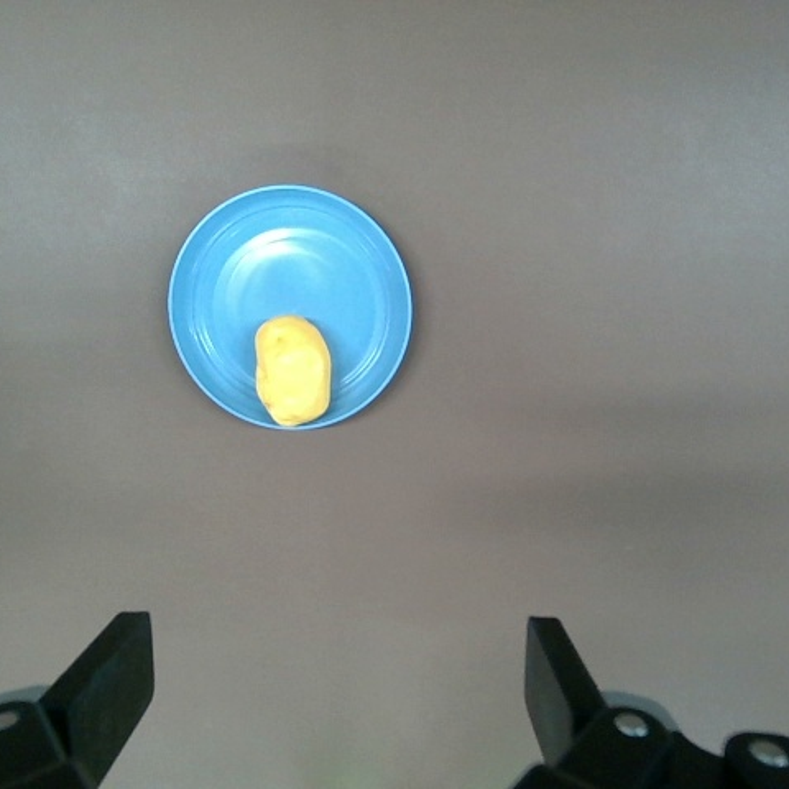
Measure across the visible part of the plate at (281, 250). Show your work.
True span: about 20.0 cm
Opposite edges: (170, 307), (411, 307)
Apparent span = 411 - 170 = 241 px
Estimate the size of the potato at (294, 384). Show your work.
True span: about 8.7 cm
Opposite edges: (291, 315), (296, 424)
Apparent span = sqrt((296 - 291)^2 + (424 - 315)^2) = 109 px
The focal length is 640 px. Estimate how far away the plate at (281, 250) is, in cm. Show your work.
Distance from the camera = focal length * true span / apparent span = 640 * 20.0 / 241 = 53.1 cm
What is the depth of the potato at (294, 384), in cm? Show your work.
Distance from the camera = focal length * true span / apparent span = 640 * 8.7 / 109 = 51.1 cm
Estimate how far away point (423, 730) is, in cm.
62.6
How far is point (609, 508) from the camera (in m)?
0.580
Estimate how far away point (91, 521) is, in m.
0.584
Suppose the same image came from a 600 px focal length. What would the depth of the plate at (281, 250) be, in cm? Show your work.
Distance from the camera = focal length * true span / apparent span = 600 * 20.0 / 241 = 49.8 cm
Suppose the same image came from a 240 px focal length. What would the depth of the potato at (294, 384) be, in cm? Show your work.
Distance from the camera = focal length * true span / apparent span = 240 * 8.7 / 109 = 19.2 cm
